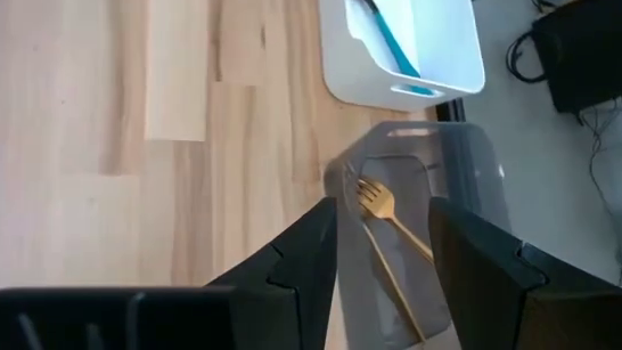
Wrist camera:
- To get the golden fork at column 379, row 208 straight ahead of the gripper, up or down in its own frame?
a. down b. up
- a.
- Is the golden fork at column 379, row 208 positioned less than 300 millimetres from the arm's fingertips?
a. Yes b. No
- a.
